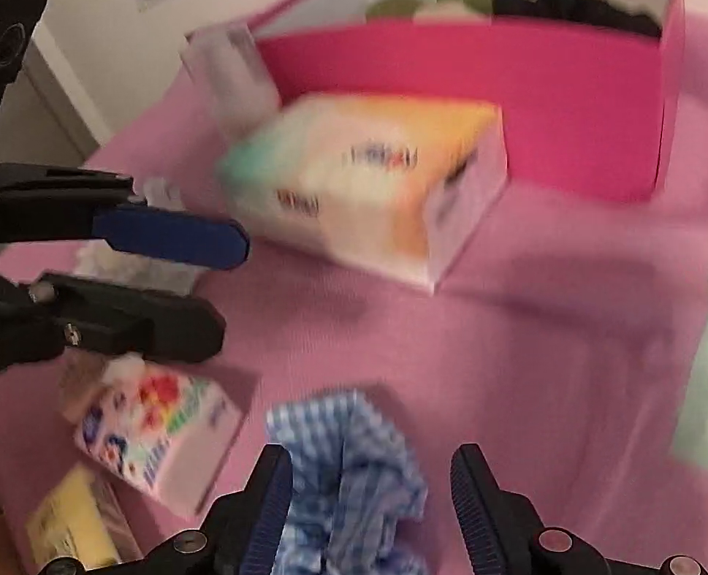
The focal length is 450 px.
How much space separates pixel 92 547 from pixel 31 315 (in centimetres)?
9.8

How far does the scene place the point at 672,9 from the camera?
0.467 ft

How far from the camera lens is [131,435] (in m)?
0.16

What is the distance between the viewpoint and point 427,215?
0.17m

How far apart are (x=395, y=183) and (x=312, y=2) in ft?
0.84

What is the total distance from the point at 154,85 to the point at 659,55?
1.03m

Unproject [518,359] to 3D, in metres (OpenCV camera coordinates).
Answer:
(0.065, 0.028, 0.170)

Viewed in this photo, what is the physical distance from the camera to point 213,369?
0.694 ft

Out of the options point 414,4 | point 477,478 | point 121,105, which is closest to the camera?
point 477,478

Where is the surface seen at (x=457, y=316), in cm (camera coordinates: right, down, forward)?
(4.5, 1.2, 19.1)

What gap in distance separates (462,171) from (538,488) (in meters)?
0.13

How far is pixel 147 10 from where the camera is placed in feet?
2.23

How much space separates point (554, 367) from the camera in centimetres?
16.3

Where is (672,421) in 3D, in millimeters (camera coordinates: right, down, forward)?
(115, 45, 129)

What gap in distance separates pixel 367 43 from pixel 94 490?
0.816ft

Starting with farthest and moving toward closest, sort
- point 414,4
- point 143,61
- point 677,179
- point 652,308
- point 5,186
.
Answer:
point 143,61, point 414,4, point 677,179, point 652,308, point 5,186

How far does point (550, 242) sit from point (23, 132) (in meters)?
1.53

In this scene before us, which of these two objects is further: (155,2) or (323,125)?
(155,2)

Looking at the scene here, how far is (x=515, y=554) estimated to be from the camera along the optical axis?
0.07 metres

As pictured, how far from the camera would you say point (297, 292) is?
0.23m

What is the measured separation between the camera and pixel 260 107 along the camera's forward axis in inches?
9.77

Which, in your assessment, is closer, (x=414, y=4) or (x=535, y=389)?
(x=535, y=389)

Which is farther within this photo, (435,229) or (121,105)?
(121,105)
